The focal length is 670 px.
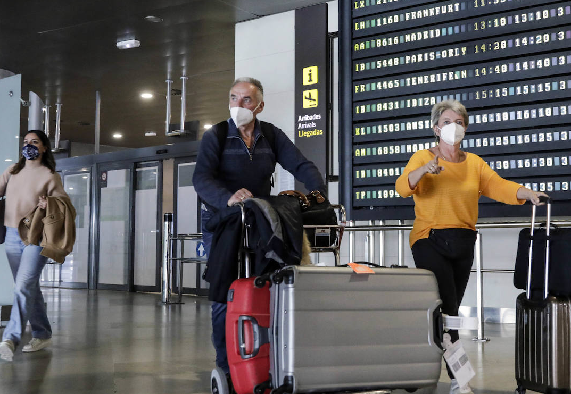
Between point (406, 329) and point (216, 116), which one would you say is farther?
point (216, 116)

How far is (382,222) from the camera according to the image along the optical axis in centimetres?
713

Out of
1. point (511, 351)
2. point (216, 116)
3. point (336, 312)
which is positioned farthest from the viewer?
point (216, 116)

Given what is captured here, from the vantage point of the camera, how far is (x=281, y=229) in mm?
2789

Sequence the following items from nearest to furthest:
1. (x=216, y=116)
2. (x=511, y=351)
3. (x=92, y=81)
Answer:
(x=511, y=351)
(x=92, y=81)
(x=216, y=116)

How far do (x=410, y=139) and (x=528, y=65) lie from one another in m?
1.19

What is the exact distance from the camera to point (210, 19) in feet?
28.9

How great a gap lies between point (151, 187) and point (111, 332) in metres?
6.33

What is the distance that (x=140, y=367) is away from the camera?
14.3ft

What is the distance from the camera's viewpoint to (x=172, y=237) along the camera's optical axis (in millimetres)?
9836

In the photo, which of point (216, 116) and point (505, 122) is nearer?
point (505, 122)

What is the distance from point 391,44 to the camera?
242 inches

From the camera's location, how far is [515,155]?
216 inches

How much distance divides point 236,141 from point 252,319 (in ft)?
3.53

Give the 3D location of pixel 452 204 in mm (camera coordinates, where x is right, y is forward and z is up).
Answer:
(838, 3350, -40)

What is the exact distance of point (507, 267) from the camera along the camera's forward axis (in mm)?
6520

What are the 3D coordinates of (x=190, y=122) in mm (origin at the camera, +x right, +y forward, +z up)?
(-1682, 11837, 1326)

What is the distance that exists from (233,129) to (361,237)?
4.23 meters

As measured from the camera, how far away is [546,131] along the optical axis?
535 centimetres

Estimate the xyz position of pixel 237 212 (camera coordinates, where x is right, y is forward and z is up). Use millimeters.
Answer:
(-214, 2965, -68)

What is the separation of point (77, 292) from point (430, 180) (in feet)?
34.2

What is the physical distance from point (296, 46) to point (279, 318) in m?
5.55

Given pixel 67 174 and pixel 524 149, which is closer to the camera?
pixel 524 149
